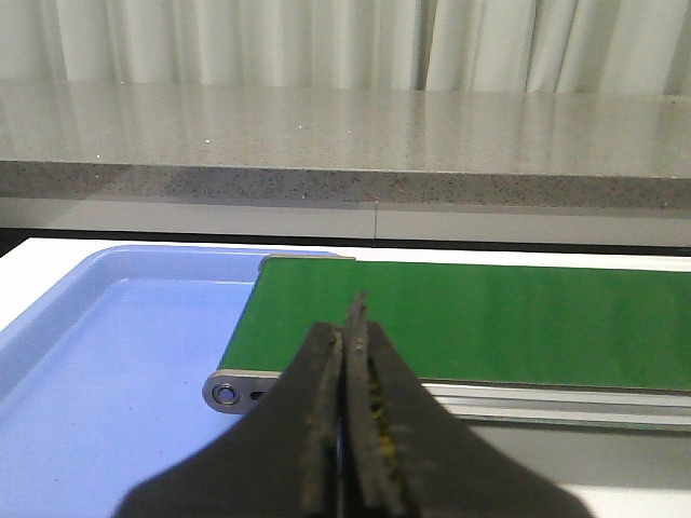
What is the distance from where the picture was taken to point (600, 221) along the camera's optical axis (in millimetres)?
612

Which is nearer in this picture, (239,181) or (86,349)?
(86,349)

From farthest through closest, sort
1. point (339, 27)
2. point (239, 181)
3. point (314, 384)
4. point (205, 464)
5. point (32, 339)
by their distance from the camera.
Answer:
point (339, 27), point (239, 181), point (32, 339), point (314, 384), point (205, 464)

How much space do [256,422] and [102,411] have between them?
0.340m

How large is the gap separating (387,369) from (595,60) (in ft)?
4.139

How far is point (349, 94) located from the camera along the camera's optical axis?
110.2 centimetres

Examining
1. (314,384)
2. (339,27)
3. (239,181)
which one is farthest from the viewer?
(339,27)

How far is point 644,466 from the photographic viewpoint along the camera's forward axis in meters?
0.324

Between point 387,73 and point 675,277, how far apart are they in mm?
880

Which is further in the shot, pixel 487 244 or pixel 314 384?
pixel 487 244

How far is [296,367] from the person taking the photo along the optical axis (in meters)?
0.097

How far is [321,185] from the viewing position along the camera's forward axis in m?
0.599

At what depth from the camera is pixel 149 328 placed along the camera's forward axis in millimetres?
457

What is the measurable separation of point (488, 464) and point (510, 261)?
56.2cm

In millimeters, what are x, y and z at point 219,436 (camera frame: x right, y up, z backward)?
(-17, -28, -73)

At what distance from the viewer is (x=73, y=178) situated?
604 mm

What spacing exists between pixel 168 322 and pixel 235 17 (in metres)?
0.856

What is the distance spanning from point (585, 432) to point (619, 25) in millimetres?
1084

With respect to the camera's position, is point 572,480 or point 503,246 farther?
point 503,246

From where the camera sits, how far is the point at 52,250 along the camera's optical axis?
592mm

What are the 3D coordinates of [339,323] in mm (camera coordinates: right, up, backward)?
(-5, -59, -356)

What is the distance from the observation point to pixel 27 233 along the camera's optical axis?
64.2cm

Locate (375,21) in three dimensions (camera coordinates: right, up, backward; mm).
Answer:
(62, 463, -1152)
